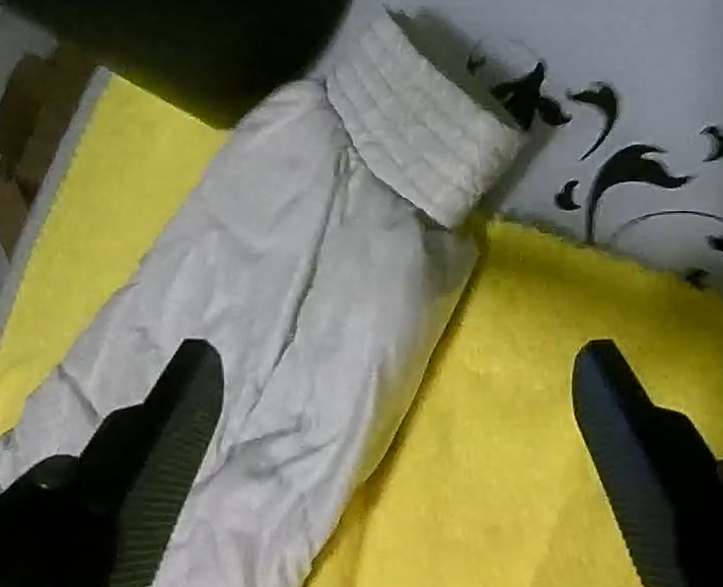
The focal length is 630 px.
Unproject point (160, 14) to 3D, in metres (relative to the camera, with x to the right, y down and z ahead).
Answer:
(-0.105, -0.140, 0.288)

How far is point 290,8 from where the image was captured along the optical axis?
1.017ft

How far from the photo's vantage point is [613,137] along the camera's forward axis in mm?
198

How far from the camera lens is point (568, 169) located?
20.8 centimetres

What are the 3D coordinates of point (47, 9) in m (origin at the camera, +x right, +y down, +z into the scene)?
(-0.164, -0.139, 0.269)

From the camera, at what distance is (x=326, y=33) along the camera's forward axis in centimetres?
32.5

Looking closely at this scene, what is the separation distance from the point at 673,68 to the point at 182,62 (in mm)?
244

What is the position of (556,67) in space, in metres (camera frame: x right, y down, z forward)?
(0.074, -0.085, 0.220)

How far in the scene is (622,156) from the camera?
7.67 inches

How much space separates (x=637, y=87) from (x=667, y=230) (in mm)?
55

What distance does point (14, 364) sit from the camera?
0.534 meters

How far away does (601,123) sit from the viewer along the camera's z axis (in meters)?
0.202

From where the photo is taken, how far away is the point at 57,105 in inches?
51.06

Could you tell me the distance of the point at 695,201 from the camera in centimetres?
17.4

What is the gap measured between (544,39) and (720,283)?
0.123 m
